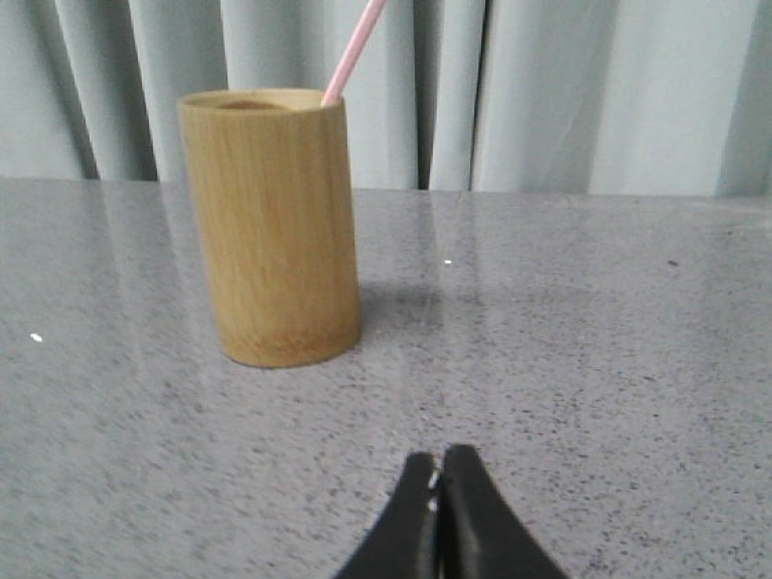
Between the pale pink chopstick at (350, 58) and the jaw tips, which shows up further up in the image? the pale pink chopstick at (350, 58)
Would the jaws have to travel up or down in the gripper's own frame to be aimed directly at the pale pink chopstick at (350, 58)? up
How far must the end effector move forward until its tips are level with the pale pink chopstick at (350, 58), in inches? 9.8
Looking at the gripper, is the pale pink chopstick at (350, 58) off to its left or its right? left
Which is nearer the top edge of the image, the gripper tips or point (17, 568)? the gripper tips
